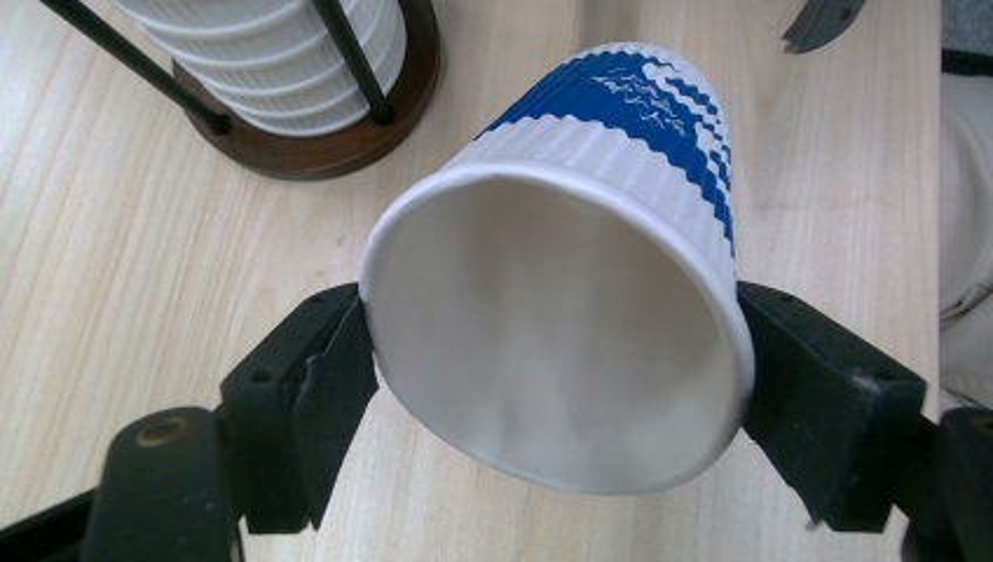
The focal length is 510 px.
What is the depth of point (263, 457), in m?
0.067
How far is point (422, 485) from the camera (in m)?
0.185
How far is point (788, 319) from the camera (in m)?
0.078
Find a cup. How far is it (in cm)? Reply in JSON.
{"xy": [560, 329], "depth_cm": 10.2}
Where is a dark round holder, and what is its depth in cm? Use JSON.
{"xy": [322, 158], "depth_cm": 19.5}
